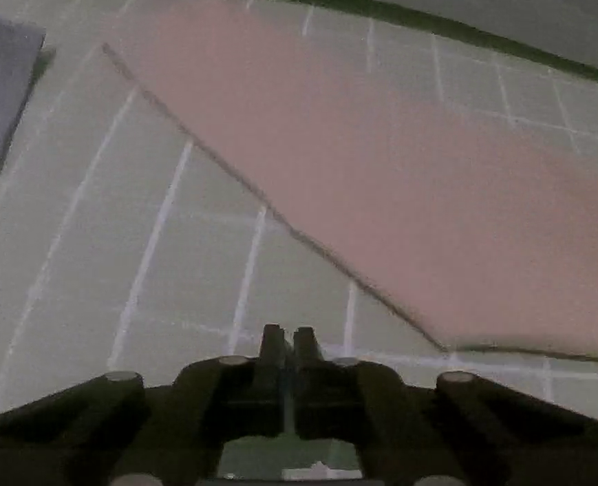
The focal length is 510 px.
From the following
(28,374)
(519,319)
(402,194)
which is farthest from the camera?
(402,194)

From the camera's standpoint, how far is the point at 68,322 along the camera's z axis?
0.573 ft

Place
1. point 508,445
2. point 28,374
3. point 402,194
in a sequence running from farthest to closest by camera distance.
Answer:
1. point 402,194
2. point 28,374
3. point 508,445

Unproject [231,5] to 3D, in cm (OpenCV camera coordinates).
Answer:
(-4.3, -15.0, 29.6)

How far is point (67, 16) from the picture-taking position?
0.284 m

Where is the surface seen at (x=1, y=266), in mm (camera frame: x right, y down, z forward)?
(-123, 12, 184)

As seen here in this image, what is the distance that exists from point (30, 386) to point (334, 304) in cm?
11.7

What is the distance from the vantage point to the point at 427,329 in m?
0.185

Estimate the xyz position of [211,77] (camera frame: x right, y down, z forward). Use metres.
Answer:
(-0.046, -0.087, 0.255)

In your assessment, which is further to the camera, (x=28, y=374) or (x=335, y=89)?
(x=335, y=89)

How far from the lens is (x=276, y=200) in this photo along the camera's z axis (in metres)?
0.213

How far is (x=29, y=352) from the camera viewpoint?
166 mm

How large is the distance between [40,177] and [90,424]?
0.562 feet

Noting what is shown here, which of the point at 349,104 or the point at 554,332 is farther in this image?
the point at 349,104

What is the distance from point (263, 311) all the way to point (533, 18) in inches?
9.42

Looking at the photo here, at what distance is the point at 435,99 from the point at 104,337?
0.659ft

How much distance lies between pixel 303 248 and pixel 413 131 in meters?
0.090

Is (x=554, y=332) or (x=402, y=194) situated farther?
(x=402, y=194)

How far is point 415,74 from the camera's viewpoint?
269 millimetres

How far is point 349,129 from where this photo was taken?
0.786 feet

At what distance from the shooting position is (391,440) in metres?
0.072

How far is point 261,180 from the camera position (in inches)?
8.59

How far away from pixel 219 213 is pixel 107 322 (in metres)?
0.064
